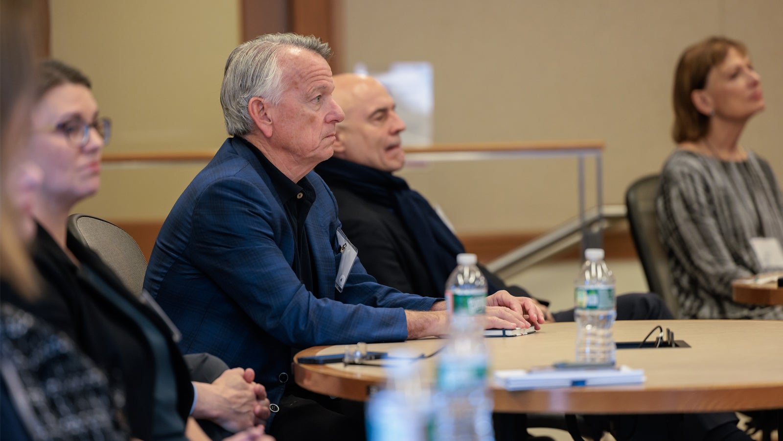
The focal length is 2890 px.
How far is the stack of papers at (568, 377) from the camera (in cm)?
357.2
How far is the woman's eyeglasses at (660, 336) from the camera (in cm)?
385.2
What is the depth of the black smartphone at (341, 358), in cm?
376.1
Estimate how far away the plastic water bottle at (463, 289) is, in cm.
376.5
